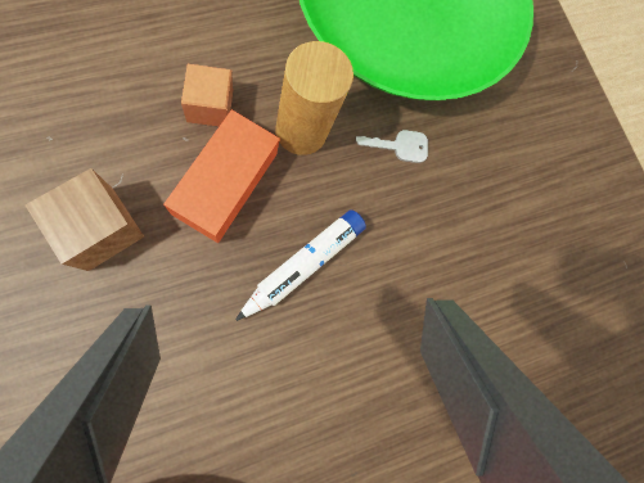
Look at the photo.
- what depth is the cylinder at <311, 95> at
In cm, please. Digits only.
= 22.8
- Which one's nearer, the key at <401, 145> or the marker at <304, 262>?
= marker
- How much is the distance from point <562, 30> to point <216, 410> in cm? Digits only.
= 42.5
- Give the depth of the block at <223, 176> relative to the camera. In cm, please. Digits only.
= 26.3
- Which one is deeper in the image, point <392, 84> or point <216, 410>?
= point <392, 84>
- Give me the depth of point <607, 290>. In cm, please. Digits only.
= 33.3
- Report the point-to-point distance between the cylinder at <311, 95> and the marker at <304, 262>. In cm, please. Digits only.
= 10.8
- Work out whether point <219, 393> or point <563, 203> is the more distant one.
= point <563, 203>
